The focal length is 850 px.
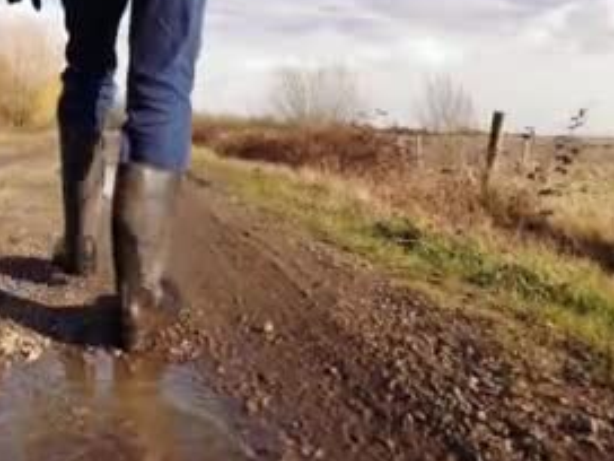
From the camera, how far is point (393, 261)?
4485mm

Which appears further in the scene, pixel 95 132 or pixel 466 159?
pixel 466 159

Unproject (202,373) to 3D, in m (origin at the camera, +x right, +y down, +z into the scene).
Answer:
(-0.27, 0.37, 2.21)

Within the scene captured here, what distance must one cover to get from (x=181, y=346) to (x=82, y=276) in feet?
2.83

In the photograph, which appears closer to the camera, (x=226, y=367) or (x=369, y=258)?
(x=226, y=367)

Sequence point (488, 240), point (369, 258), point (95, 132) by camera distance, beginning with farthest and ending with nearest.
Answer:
1. point (488, 240)
2. point (369, 258)
3. point (95, 132)

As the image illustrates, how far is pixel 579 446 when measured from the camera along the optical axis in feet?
5.92

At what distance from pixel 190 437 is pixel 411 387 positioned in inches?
25.4

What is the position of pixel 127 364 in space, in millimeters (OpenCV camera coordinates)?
(-471, 352, 2224)

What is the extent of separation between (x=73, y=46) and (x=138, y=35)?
1.34 feet

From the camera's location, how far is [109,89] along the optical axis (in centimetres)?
287

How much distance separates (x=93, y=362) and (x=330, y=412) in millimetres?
647

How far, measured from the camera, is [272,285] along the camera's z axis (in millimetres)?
3456

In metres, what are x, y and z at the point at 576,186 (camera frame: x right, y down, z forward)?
(3.12, -0.53, 10.51)

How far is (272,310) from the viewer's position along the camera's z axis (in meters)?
2.98

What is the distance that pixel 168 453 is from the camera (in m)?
1.65

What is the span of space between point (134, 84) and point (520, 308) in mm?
1708

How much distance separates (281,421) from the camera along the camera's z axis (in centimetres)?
190

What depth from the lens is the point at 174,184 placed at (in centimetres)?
247

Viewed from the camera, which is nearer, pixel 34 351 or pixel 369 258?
pixel 34 351

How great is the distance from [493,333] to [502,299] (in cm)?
73

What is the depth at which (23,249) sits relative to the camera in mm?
3724

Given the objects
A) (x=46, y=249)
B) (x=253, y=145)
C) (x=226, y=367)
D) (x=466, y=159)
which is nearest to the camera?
(x=226, y=367)
